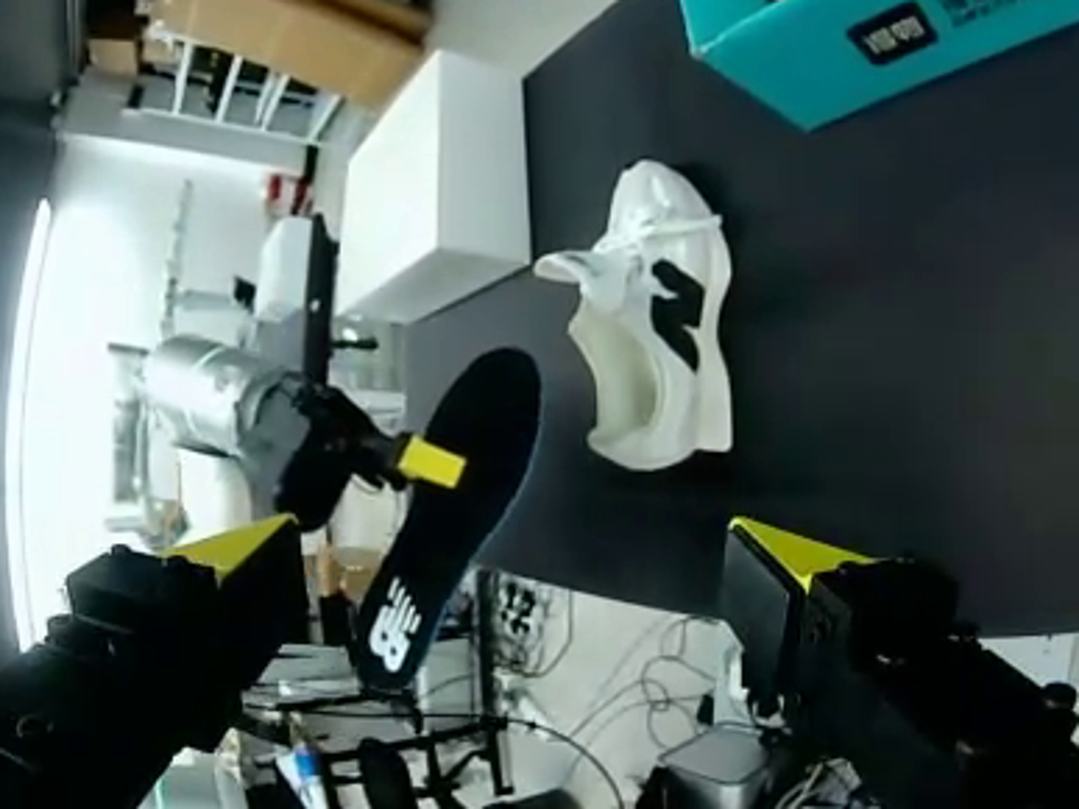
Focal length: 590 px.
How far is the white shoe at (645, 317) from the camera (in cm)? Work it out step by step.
True span ≈ 14.1 cm
Opposite edges: (576, 340), (725, 292)
Span in pixels = sqrt((725 - 576)^2 + (340 - 292)^2) = 157 px
Depth = focal length * true span / span in pixels = 590 * 14.1 / 157 = 53.0 cm
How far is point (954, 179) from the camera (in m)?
0.33
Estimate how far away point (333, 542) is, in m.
3.64
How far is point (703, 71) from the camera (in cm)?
55.1
